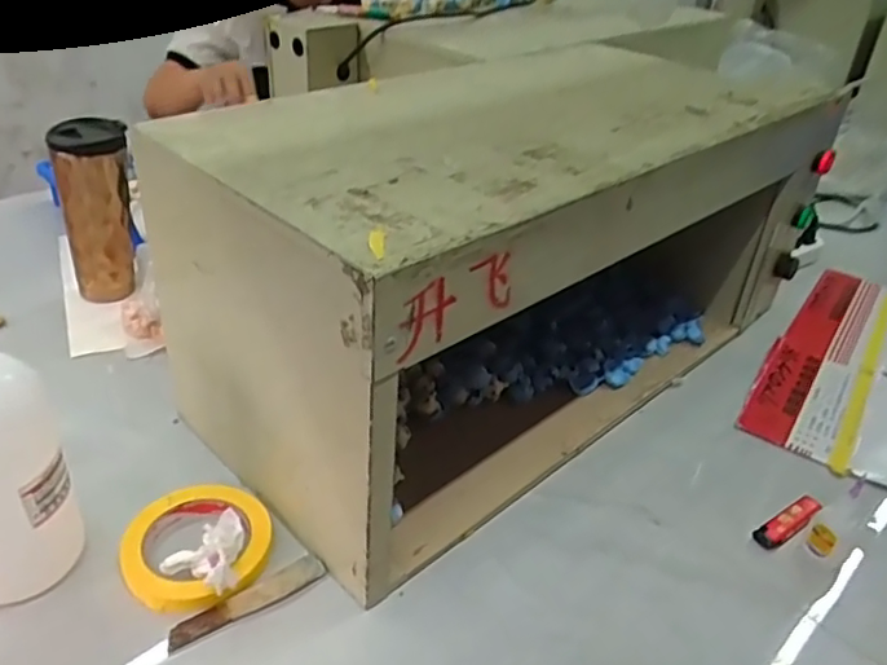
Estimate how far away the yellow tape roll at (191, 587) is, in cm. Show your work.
Opposite edges: (119, 548), (271, 548)
Real size ≈ 11.7 cm
Apparent size = 271 - 119 = 152 px
Focal length ≈ 720 px
Distance = focal length * real size / apparent size = 720 * 11.7 / 152 = 55.4 cm
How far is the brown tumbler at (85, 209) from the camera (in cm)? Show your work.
Opposite edges: (84, 117), (97, 302)
Real size ≈ 20.8 cm
Apparent size = sqrt((97 - 84)^2 + (302 - 117)^2) = 185 px
Distance = focal length * real size / apparent size = 720 * 20.8 / 185 = 81.0 cm
